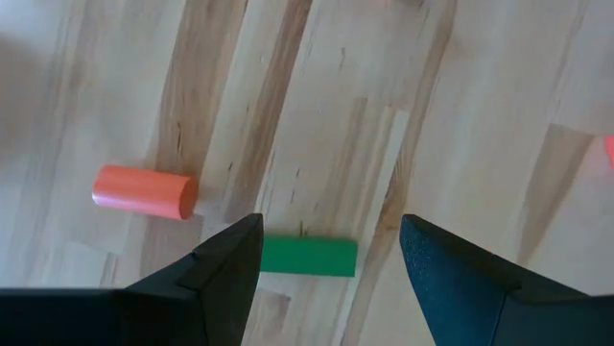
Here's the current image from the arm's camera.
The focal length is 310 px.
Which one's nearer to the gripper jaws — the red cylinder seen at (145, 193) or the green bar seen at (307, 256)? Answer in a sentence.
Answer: It would be the green bar.
